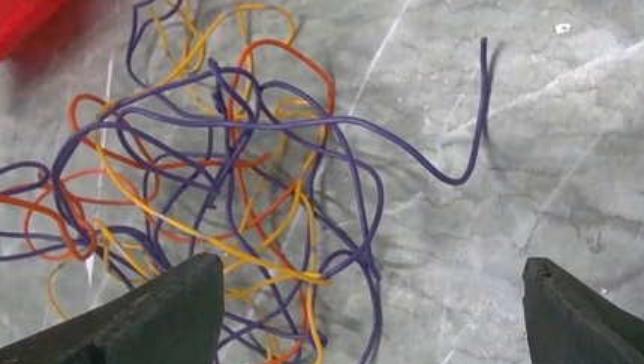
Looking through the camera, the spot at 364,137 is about 22.1 centimetres away.
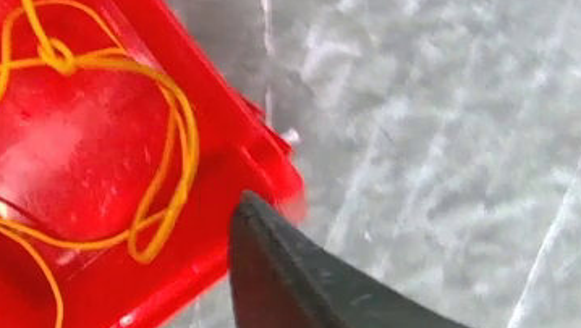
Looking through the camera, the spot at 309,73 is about 28.4 centimetres away.
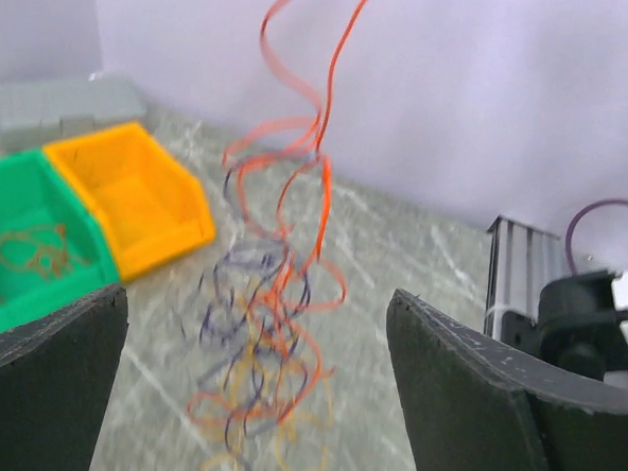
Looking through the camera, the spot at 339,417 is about 43.8 centimetres away.
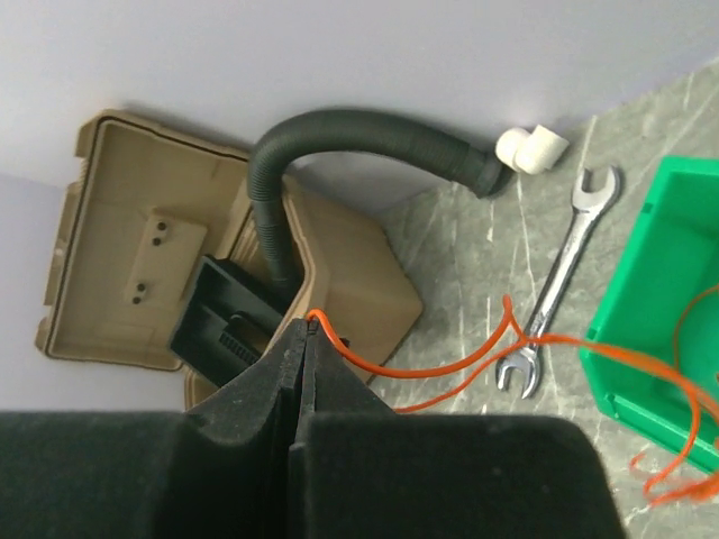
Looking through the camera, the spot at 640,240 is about 32.3 centimetres away.
